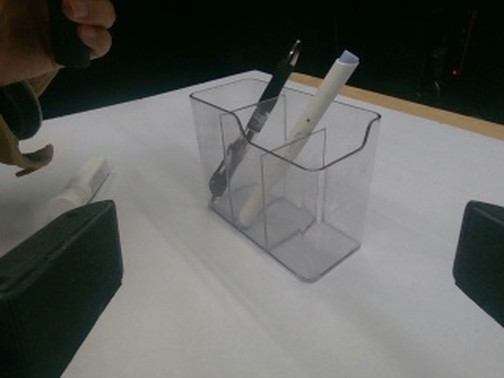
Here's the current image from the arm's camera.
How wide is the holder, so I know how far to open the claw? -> 12.9 cm
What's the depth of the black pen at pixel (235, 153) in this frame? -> 23.1 cm
